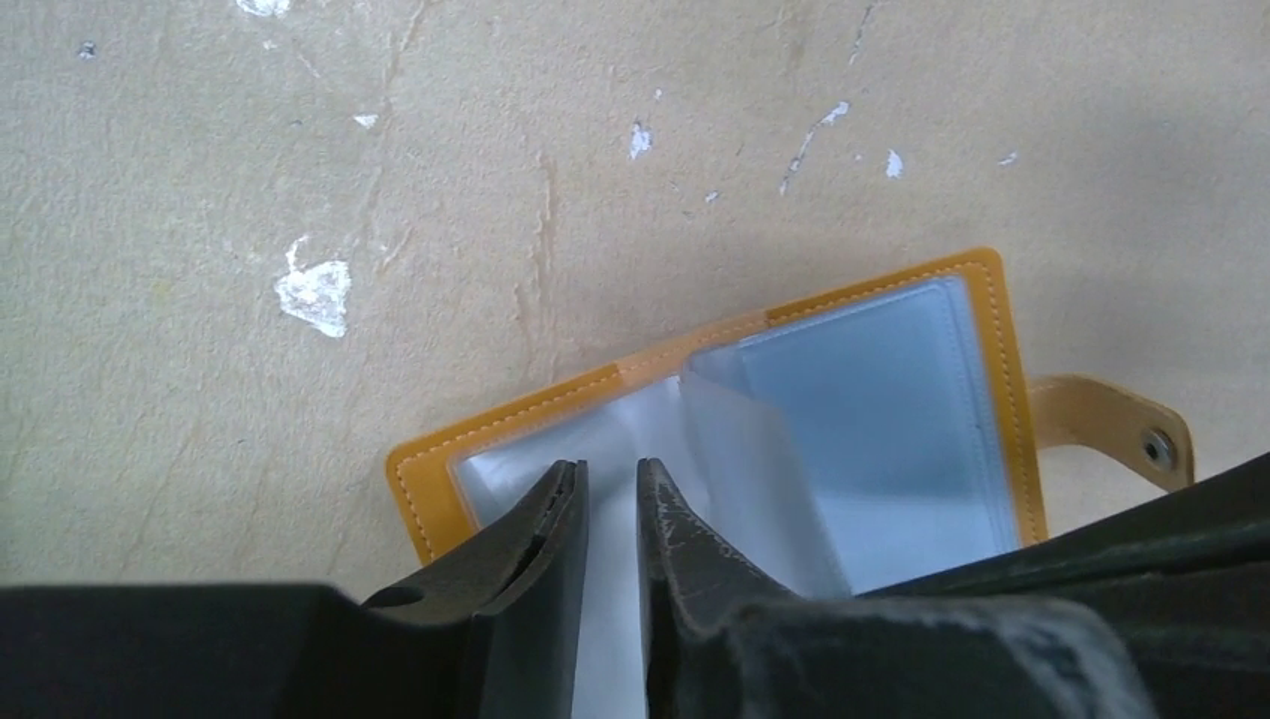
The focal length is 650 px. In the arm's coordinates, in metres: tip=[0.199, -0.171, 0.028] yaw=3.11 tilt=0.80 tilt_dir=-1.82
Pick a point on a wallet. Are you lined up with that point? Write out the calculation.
Wallet: at (843, 420)
Where the gripper would land, going straight down: (602, 463)
Gap right in the image ~ 0.063 m
Gap up in the image ~ 0.010 m
Image right, in the arm's axes = (cos(yaw), sin(yaw)) = (cos(3.11), sin(3.11)) = (-1.000, 0.032)
Image up, in the arm's axes = (-sin(yaw), cos(yaw)) = (-0.032, -1.000)
Move = gap right * image right + gap up * image up = 0.063 * (-1.000, 0.032) + 0.010 * (-0.032, -1.000) = (-0.063, -0.008) m
New position = tip + move = (0.199, -0.171) + (-0.063, -0.008) = (0.136, -0.179) m
Length of the move = sqrt((-0.063)**2 + (-0.008)**2) = 0.064 m
Lined up (within 0.02 m)? 0.064 >= 0.02, so no
